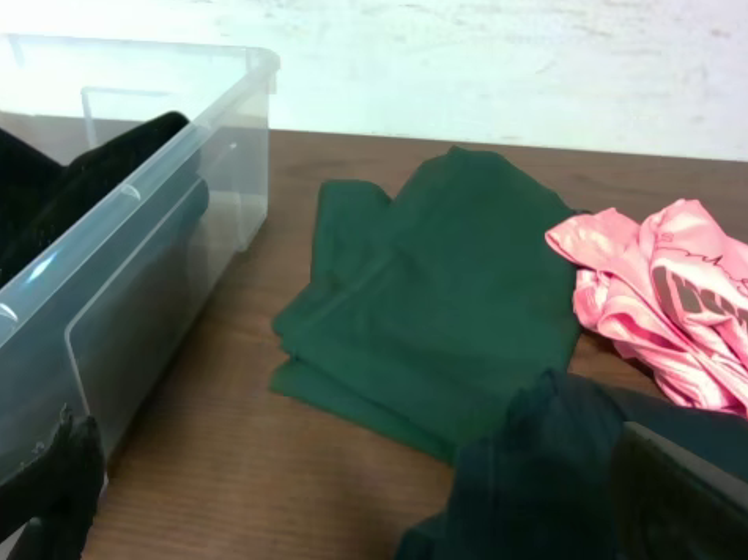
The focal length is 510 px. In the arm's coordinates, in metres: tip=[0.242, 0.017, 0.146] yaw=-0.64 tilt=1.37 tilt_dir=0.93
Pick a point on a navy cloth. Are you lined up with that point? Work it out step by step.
Navy cloth: pixel (564, 449)
Where the gripper would land if lowered vertically: below the picture
Error right in the picture ~ 0.089 m
Error up in the picture ~ 0.079 m
Picture right, in the arm's axes = (cos(yaw), sin(yaw)) = (cos(-0.64), sin(-0.64)) = (0.802, -0.597)
Picture up, in the arm's axes = (-sin(yaw), cos(yaw)) = (0.597, 0.802)
Move = error right * picture right + error up * picture up = 0.089 * (0.802, -0.597) + 0.079 * (0.597, 0.802) = (0.119, 0.010) m
Goal = tip + move = (0.242, 0.017) + (0.119, 0.010) = (0.361, 0.027) m
Length of the move = sqrt(0.119**2 + 0.010**2) = 0.119 m
Lined up (within 0.02 m)? 0.119 >= 0.02, so no
